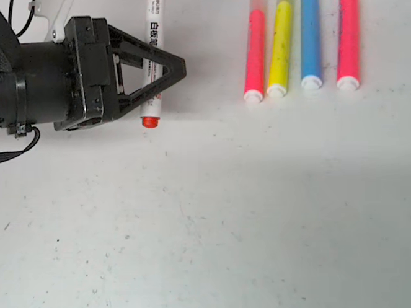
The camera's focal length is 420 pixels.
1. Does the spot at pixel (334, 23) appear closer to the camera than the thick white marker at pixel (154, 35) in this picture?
nope
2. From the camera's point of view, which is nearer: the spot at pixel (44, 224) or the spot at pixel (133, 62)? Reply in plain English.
Comparing the spot at pixel (44, 224) with the spot at pixel (133, 62), the nearer to the camera is the spot at pixel (133, 62).
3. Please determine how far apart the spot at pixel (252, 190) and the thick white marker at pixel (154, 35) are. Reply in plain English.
The spot at pixel (252, 190) and the thick white marker at pixel (154, 35) sit about 0.139 m from each other.
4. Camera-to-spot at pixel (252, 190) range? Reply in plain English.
Measured from the camera, the spot at pixel (252, 190) is 0.351 m away.
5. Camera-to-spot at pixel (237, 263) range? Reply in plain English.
The camera is separated from the spot at pixel (237, 263) by 0.328 m.
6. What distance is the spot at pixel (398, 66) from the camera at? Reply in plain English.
From the lens, the spot at pixel (398, 66) is about 0.369 m away.
